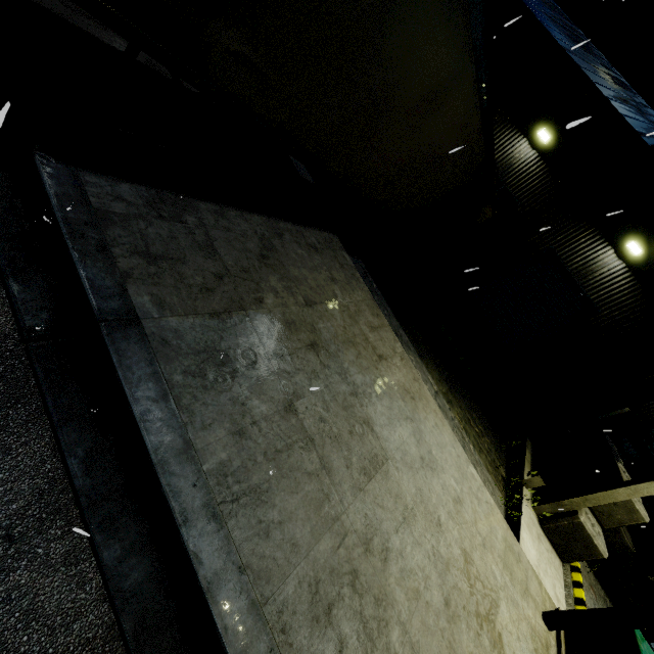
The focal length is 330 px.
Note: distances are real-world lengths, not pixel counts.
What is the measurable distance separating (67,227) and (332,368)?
3.29m

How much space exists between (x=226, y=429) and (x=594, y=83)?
9.31 meters

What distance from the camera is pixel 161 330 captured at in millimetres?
3008

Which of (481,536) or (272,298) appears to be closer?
(272,298)

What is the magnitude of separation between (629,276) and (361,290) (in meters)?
10.6

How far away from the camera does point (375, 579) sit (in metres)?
3.30

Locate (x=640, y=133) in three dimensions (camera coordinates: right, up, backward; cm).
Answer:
(633, 391, -661)

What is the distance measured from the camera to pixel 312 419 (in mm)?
3822

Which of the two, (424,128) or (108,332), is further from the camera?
(424,128)

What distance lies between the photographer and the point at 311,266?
5.77 metres

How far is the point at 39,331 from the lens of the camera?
248 cm

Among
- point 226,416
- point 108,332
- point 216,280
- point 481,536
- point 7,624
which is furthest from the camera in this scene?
point 481,536

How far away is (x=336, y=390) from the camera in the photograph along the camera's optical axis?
4.45 meters

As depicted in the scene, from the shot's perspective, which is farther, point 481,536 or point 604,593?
point 604,593

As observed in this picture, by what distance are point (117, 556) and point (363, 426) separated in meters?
2.98

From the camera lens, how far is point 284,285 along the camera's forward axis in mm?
4848

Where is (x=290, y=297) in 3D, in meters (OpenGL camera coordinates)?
(-0.53, 0.43, -4.80)

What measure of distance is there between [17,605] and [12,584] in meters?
0.11

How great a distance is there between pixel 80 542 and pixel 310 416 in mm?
2237

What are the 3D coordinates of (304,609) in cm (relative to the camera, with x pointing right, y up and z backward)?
(-19, -228, -264)

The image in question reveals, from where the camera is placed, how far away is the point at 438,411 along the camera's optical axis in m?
6.51

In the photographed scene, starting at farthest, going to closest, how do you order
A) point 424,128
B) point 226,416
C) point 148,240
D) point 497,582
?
point 424,128
point 497,582
point 148,240
point 226,416

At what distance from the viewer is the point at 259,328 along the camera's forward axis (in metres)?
3.97
